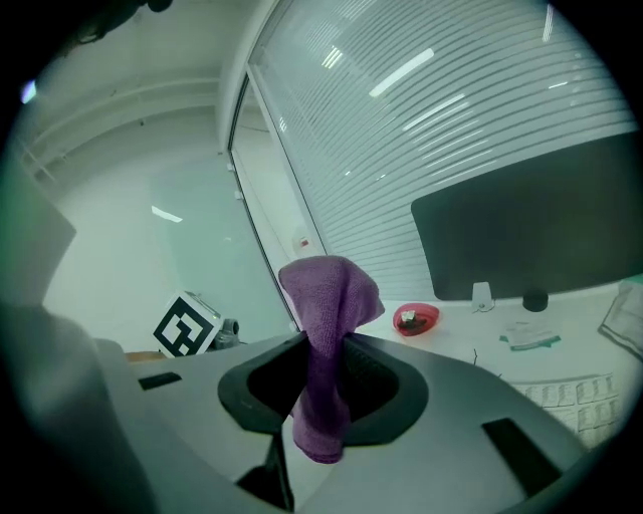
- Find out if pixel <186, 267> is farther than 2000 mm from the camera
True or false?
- false
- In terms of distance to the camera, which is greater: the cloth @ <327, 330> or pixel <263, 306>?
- Pixel <263, 306> is further away.
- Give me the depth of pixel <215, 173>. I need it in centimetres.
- Around 128.0 cm.
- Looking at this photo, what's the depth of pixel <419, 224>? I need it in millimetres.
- Maybe 286 mm.
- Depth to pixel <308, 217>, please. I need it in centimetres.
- Depth: 62.7 cm.
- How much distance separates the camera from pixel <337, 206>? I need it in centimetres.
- Roughly 52.2 cm.
